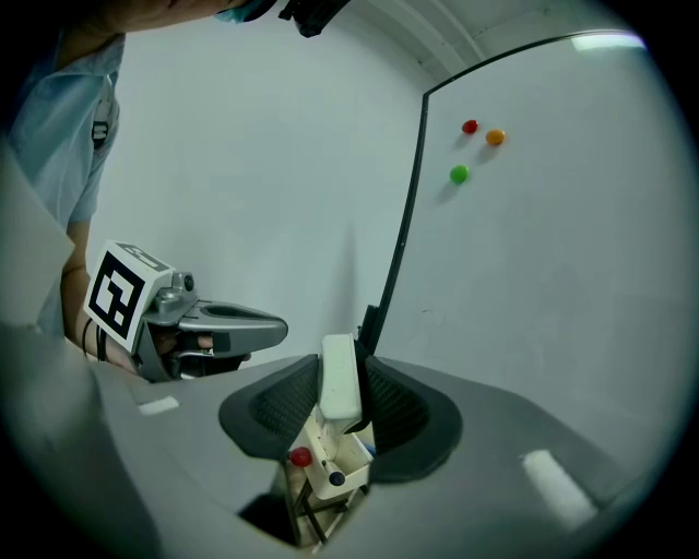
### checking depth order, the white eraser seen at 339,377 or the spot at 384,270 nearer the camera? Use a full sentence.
Of the white eraser seen at 339,377 and the spot at 384,270, the one in front from the camera's view is the white eraser seen at 339,377.

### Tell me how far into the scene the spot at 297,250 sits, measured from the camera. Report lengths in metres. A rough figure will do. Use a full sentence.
Looking through the camera, the spot at 297,250 is about 0.57 m away.

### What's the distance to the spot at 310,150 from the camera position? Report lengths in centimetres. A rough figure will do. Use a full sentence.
The range from the camera to the spot at 310,150 is 55 cm.

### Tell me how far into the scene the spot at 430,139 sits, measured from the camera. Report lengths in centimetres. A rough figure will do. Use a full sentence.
Measured from the camera, the spot at 430,139 is 25 cm away.

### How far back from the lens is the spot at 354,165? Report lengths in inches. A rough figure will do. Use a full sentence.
In camera coordinates, the spot at 354,165 has a depth of 26 in.

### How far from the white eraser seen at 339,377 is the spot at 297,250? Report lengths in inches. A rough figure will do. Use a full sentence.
From the spot at 297,250 to the white eraser seen at 339,377 it is 21 in.

